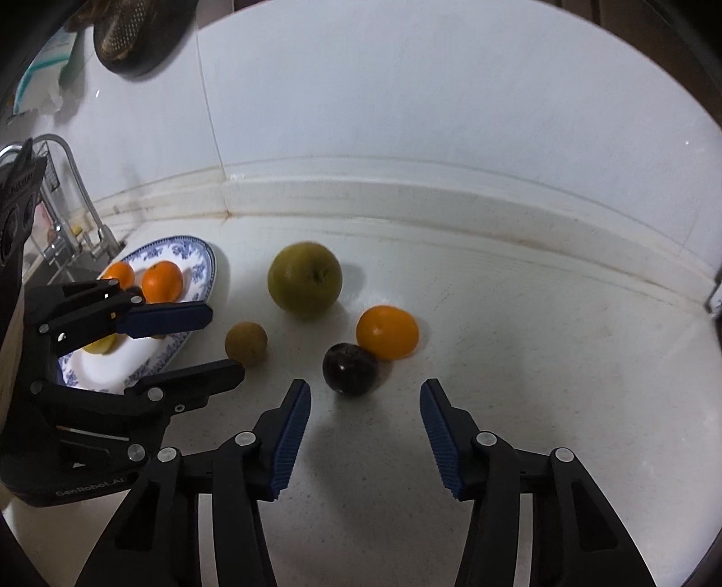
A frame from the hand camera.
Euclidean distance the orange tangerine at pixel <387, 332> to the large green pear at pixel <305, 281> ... 5.6 cm.
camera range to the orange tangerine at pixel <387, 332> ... 15.0 cm.
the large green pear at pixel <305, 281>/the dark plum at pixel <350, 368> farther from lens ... The large green pear.
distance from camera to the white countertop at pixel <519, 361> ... 15.8 cm.
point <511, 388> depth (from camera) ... 14.7 cm.
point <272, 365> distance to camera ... 16.5 cm.
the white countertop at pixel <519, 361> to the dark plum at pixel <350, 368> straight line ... 10.9 cm.
